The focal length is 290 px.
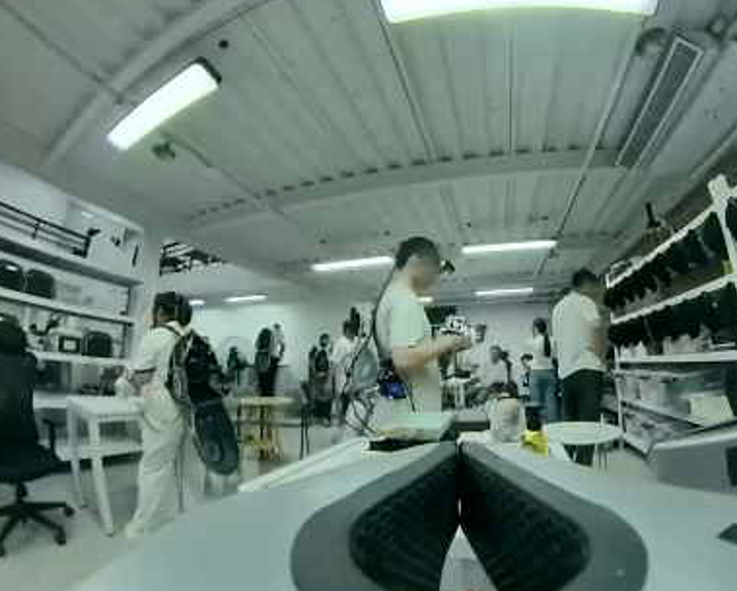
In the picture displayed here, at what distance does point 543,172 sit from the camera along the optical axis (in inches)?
93.26

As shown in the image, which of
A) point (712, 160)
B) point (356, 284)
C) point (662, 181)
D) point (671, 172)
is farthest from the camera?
point (356, 284)

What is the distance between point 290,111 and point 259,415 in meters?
3.42

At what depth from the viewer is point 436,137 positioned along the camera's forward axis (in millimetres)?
2504

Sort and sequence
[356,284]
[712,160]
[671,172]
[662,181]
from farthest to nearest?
[356,284] → [662,181] → [671,172] → [712,160]

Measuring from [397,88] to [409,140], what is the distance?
2.016 feet

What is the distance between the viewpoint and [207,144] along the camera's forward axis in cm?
276.8

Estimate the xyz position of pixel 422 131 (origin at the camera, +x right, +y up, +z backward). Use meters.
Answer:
(0.421, 1.473, -2.408)

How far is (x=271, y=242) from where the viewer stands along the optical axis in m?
5.03

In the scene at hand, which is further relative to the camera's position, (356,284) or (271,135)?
(356,284)

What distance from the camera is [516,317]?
4584 mm

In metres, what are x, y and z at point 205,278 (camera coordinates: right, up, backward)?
(-3.351, 0.336, -5.997)

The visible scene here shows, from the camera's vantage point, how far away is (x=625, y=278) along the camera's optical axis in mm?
2305

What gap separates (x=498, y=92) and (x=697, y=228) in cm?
181.5

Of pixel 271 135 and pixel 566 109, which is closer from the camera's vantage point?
pixel 566 109

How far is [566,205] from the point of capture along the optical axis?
308.2 cm

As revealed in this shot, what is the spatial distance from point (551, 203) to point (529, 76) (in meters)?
2.05

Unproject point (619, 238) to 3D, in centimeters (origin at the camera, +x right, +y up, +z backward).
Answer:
(383.5, 95.8, -344.8)

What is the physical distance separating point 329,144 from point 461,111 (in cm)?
128.4

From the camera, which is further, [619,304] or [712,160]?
[619,304]

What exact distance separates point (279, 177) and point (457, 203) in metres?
2.18

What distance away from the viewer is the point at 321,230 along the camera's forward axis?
4.62 metres

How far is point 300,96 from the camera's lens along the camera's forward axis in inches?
85.82
